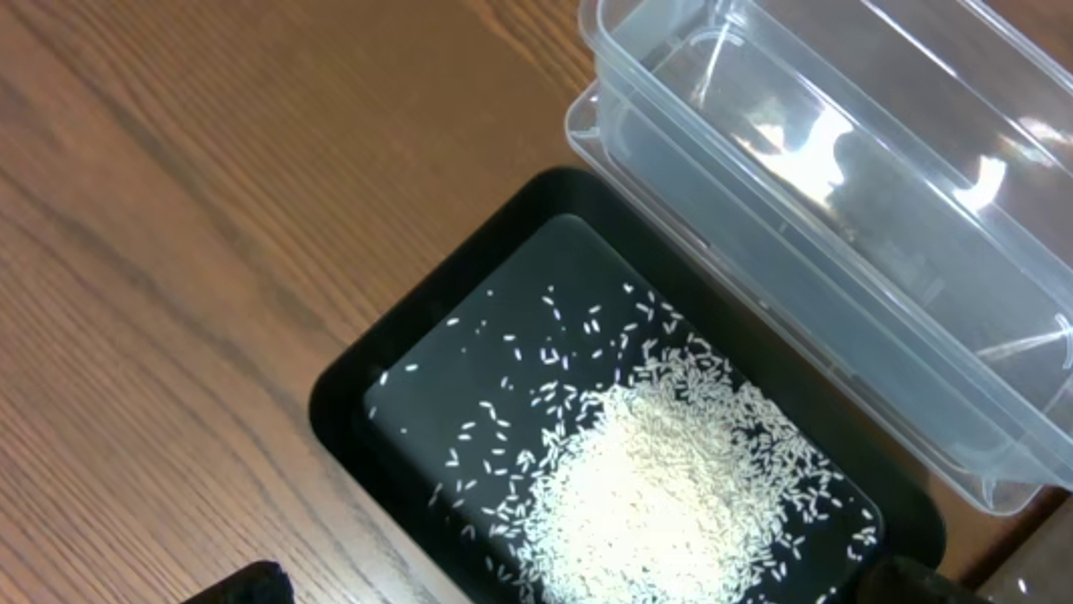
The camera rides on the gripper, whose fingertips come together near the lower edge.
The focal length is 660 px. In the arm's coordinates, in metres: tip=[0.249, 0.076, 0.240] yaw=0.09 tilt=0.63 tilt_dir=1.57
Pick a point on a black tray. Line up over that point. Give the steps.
Black tray: pixel (566, 192)
Going straight down, the gripper lands at: (542, 509)
Error right in the image ≈ 0.010 m
Error up in the image ≈ 0.170 m
Image right, in the arm's axes = (cos(yaw), sin(yaw)) = (cos(0.09), sin(0.09)) = (0.996, 0.090)
Image up, in the arm's axes = (-sin(yaw), cos(yaw)) = (-0.090, 0.996)
Move = error right × image right + error up × image up = 0.010 × (0.996, 0.090) + 0.170 × (-0.090, 0.996) = (-0.005, 0.170) m
New position = tip + move = (0.249, 0.076) + (-0.005, 0.170) = (0.244, 0.246) m
Length of the move = √((-0.005)² + 0.170²) = 0.170 m
Lined up already (within 0.02 m)? 0.170 ≥ 0.02, so no
